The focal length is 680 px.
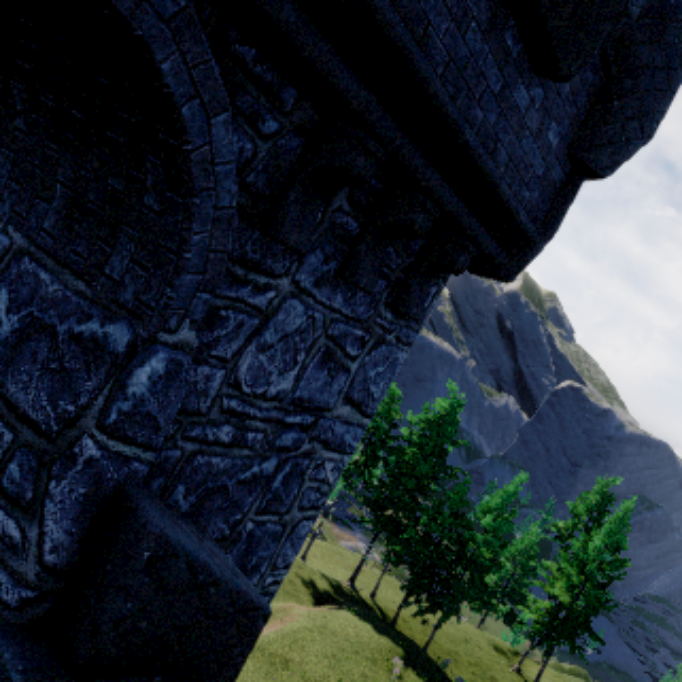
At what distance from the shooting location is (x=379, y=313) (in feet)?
19.6

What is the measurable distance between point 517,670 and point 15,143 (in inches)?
1812

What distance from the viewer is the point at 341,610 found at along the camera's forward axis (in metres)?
35.2

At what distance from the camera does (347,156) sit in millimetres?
4108

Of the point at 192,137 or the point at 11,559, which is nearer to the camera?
the point at 192,137

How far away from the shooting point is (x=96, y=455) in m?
4.06

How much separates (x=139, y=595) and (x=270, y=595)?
3209 mm

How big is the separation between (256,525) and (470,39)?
167 inches

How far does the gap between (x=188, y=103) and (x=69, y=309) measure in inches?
64.1

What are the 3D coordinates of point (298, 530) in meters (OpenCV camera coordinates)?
(-0.36, 1.80, 6.72)

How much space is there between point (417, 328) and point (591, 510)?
131 ft

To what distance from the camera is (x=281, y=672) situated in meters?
26.6

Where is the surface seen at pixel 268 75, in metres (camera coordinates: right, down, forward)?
(-0.38, -1.49, 3.82)

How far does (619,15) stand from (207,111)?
10.4 ft

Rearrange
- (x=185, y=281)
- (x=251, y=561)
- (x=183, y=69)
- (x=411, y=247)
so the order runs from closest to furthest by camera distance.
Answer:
(x=183, y=69) < (x=185, y=281) < (x=411, y=247) < (x=251, y=561)

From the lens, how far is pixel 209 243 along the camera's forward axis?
3.97 m

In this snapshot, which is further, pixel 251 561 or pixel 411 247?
pixel 251 561

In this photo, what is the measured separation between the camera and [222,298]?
439 cm

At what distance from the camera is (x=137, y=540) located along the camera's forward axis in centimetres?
390

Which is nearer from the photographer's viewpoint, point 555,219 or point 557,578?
point 555,219

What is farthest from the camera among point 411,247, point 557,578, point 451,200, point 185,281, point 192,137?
point 557,578

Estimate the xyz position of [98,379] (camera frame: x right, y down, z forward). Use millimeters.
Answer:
(-1359, 208, 4144)

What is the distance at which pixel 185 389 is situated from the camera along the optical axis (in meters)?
4.23
